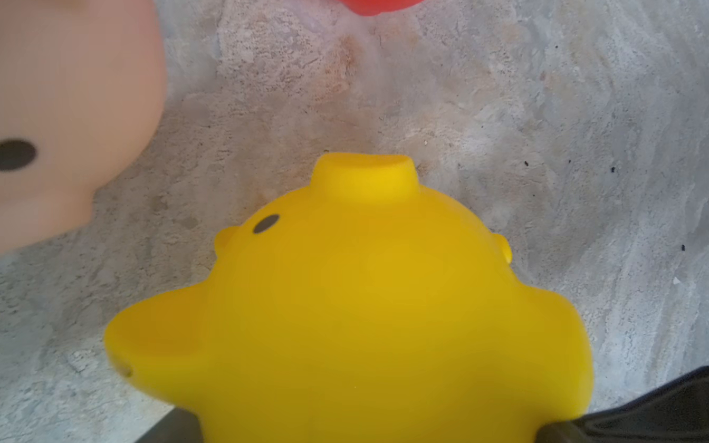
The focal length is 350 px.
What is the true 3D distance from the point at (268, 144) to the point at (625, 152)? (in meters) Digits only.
0.221
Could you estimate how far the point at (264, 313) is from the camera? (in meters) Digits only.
0.077
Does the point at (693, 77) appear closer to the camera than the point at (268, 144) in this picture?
No
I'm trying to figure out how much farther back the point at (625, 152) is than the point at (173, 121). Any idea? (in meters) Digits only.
0.082
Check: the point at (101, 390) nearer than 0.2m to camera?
Yes
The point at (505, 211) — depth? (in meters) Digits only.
0.193
